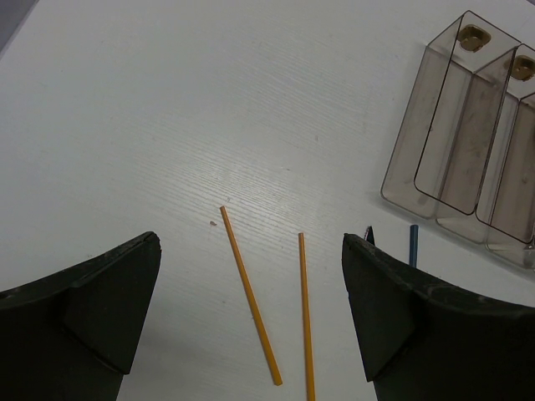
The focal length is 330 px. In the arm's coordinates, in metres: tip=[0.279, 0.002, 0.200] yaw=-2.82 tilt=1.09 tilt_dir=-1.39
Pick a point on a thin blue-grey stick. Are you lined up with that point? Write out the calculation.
Thin blue-grey stick: pixel (413, 252)
Spot straight below the gripper: (207, 254)
Offset right in the image ≈ 0.236 m
Offset up in the image ≈ 0.004 m
Image right, in the arm's axes = (cos(yaw), sin(yaw)) = (cos(-2.82), sin(-2.82)) = (-0.949, -0.316)
Image up, in the arm's axes = (-sin(yaw), cos(yaw)) = (0.316, -0.949)
Move = offset right · image right + offset up · image up = 0.236 · (-0.949, -0.316) + 0.004 · (0.316, -0.949) = (-0.223, -0.078) m
Target = tip + move = (0.279, 0.002) + (-0.223, -0.078) = (0.056, -0.076) m
Distance to move = √((-0.223)² + (-0.078)²) = 0.236 m
Lined up (within 0.02 m)? 0.236 ≥ 0.02, so no
